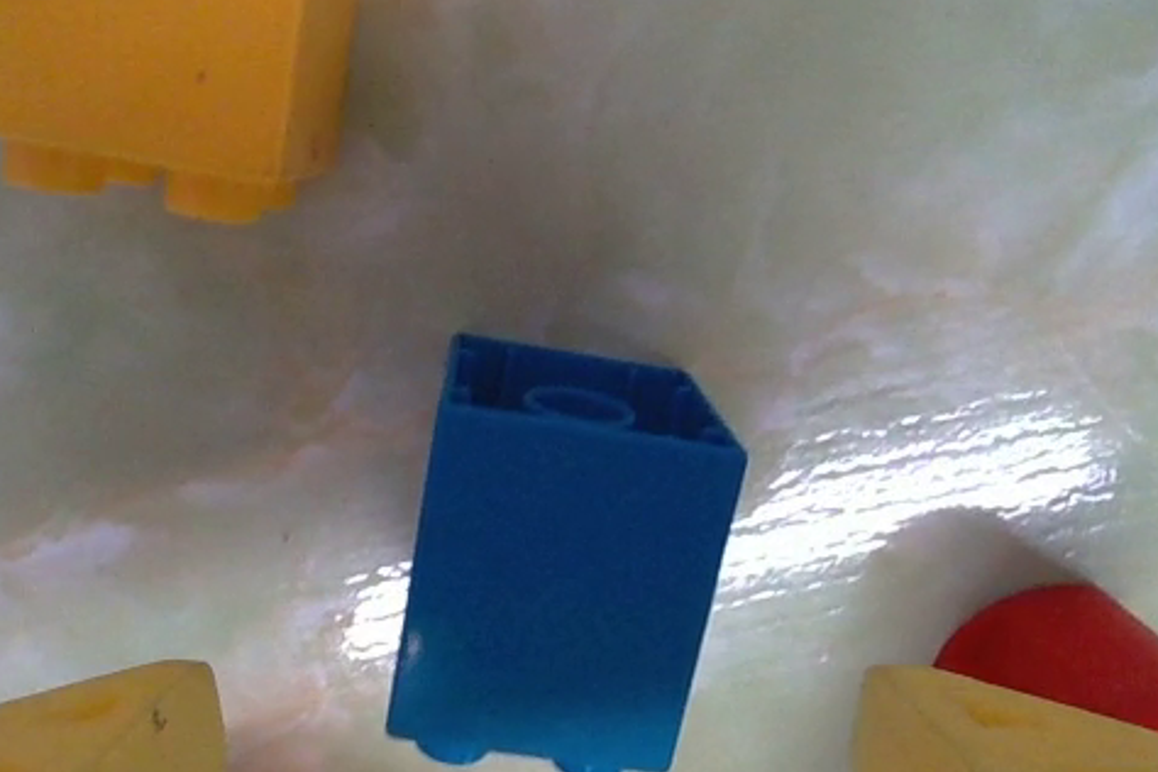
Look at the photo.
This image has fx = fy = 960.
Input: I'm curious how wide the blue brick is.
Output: 0.031 m
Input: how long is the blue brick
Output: 0.047 m
